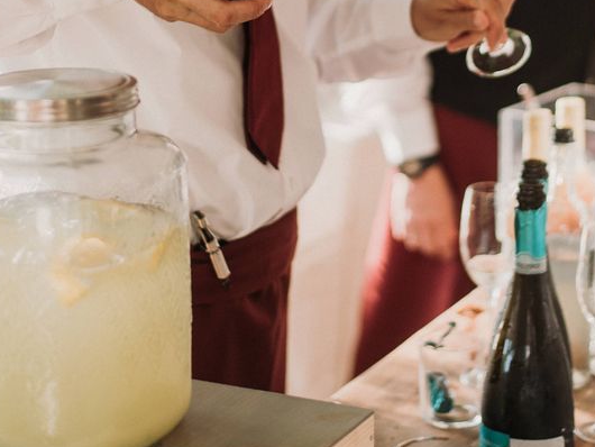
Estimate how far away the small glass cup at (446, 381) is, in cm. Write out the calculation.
Edge pixels: (452, 320), (452, 428)
Actual size ≈ 12.9 cm
Size in the image = 428 − 320 = 108 px
Focal length ≈ 1210 px
Depth = focal length × actual size ÷ size in the image = 1210 × 12.9 ÷ 108 = 144.5 cm
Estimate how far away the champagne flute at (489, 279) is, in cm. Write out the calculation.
Edge pixels: (481, 182), (480, 388)
Actual size ≈ 28.0 cm
Size in the image = √((481 − 480)² + (388 − 182)²) = 206 px
Depth = focal length × actual size ÷ size in the image = 1210 × 28.0 ÷ 206 = 164.5 cm
